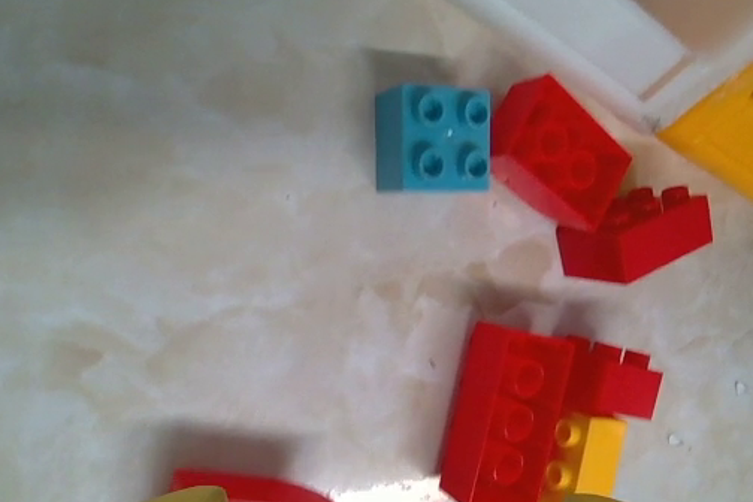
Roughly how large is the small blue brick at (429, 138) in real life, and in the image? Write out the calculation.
Physical size: about 3.6 cm
Edge pixels: (377, 138), (489, 138)
Size in pixels = 489 - 377 = 112 px
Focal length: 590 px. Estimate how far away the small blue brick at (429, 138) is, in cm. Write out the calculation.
Depth = focal length * physical size / size in pixels = 590 * 3.6 / 112 = 19.0 cm
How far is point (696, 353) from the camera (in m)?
0.279
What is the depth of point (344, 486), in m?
0.204
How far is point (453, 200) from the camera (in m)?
0.207
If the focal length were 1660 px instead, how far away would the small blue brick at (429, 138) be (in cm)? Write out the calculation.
Depth = focal length * physical size / size in pixels = 1660 * 3.6 / 112 = 53.4 cm
